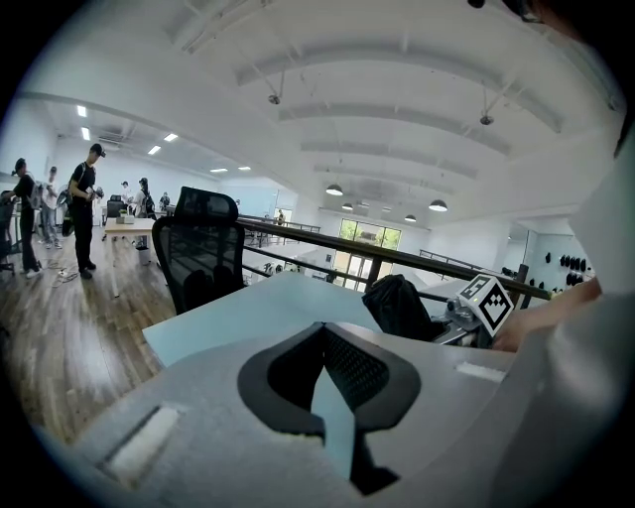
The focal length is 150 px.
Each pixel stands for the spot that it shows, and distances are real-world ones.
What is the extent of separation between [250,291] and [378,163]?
5139 mm

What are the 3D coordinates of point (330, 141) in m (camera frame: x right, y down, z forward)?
(0.368, -3.289, 3.870)

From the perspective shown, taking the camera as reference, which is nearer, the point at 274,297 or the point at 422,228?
the point at 274,297

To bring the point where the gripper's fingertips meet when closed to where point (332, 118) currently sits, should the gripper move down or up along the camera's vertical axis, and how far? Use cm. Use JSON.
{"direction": "up", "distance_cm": 325.4}

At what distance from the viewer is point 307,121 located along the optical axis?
10.200 ft

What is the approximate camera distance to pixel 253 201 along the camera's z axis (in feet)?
16.855

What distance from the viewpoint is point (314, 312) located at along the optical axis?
0.565 metres

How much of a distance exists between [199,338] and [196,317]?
0.097m

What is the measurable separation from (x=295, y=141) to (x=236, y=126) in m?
2.284

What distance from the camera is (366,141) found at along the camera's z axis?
3505mm

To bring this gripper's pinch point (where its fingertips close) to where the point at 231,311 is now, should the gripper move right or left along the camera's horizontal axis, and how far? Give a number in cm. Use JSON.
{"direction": "left", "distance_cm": 30.2}

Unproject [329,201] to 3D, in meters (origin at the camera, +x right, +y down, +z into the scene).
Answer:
(0.454, -1.991, 5.814)

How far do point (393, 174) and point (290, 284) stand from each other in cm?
537.6

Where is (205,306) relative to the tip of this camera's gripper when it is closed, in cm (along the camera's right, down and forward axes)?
(-39.3, 13.4, 31.5)

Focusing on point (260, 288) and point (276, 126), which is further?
point (276, 126)

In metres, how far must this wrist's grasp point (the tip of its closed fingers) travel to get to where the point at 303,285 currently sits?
0.708

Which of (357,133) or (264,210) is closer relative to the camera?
(357,133)

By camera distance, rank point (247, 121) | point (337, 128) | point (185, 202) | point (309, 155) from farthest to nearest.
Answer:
point (309, 155) → point (337, 128) → point (247, 121) → point (185, 202)

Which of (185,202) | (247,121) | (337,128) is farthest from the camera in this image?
(337,128)

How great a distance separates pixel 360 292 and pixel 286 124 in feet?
14.862

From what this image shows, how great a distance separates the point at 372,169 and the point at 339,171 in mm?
1141

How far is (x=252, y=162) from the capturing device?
296.3 cm

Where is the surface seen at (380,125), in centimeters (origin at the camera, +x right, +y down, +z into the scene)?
(145.9, -297.6, 276.2)

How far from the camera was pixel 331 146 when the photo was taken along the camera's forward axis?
410.1 cm

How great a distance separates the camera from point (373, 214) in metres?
5.655

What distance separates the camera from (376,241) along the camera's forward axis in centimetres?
592.2

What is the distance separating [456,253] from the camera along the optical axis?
439.2cm
